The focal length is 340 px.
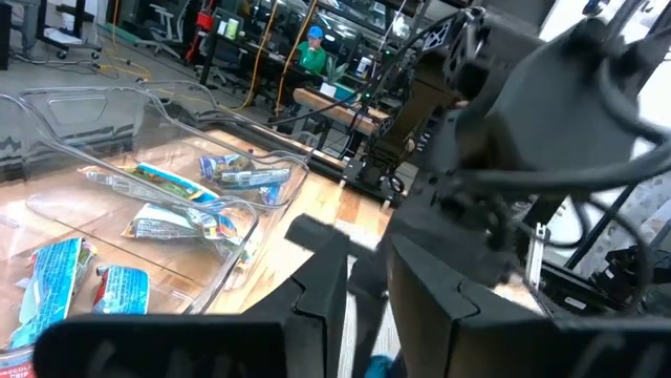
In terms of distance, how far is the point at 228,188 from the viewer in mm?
500

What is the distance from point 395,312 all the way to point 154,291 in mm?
273

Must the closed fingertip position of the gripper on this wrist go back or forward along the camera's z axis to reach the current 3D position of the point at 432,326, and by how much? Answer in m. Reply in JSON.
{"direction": "back", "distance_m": 0.042}

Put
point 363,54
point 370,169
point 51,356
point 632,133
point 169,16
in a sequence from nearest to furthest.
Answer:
point 51,356 < point 632,133 < point 370,169 < point 363,54 < point 169,16

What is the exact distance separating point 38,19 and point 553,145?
164.19 inches

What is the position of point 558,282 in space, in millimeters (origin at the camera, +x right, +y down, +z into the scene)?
(502, 206, 768)

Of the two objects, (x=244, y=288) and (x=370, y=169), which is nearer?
(x=244, y=288)

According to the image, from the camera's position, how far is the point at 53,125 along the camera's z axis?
0.352 metres

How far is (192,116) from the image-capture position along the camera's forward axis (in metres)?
0.671

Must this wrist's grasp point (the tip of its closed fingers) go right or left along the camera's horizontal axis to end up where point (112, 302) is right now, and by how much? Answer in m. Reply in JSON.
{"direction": "left", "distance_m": 0.171}

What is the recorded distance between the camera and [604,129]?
15.1 cm

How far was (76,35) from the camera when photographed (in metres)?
3.554

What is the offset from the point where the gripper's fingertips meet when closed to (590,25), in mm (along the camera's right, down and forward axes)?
(105, -95, 43)

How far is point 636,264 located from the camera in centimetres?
71.3

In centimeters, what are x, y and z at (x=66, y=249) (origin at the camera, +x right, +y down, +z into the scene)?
(-20.9, 4.3, 25.8)

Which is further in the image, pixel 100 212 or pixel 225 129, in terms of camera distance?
pixel 225 129

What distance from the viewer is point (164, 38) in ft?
13.999

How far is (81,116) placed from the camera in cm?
37.5

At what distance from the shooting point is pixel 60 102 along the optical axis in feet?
1.120

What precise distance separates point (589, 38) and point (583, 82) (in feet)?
0.065

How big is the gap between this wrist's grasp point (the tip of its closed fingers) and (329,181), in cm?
64.7

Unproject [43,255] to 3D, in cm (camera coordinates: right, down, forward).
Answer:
(-22.2, 4.7, 25.3)

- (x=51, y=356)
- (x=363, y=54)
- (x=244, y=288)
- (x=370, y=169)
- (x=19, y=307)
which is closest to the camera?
(x=51, y=356)

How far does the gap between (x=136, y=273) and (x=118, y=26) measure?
534.3 cm

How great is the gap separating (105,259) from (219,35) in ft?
12.877

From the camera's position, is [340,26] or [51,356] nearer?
[51,356]

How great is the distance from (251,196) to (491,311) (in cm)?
47.1
